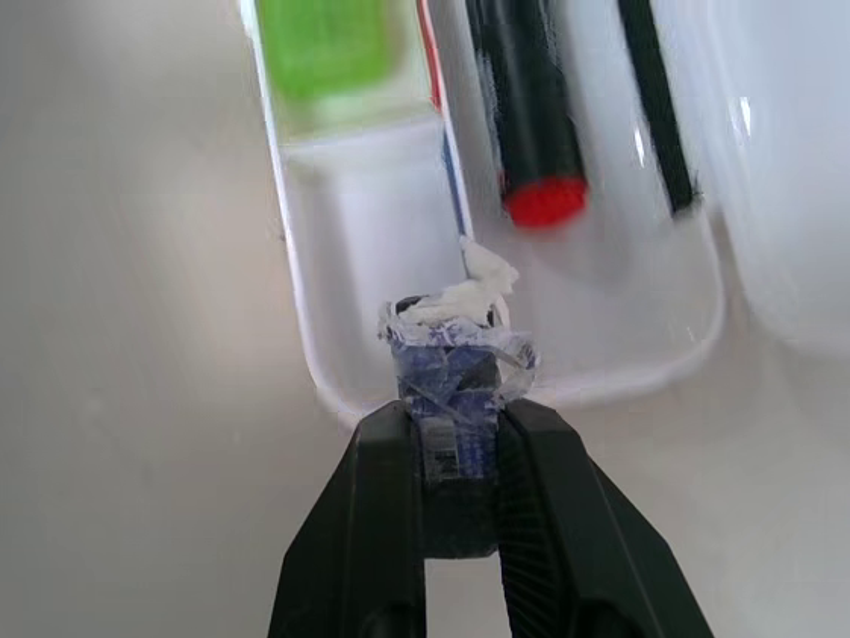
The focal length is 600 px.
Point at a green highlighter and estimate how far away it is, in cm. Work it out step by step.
Position in the image: (328, 46)
Endpoints: (264, 50), (391, 50)
Size in the image = 391 - 264 = 127 px
True size ≈ 2.9 cm
Distance = focal length * true size / size in the image = 600 * 2.9 / 127 = 13.7 cm
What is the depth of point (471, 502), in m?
0.087
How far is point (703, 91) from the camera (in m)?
0.133
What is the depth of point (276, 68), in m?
0.136
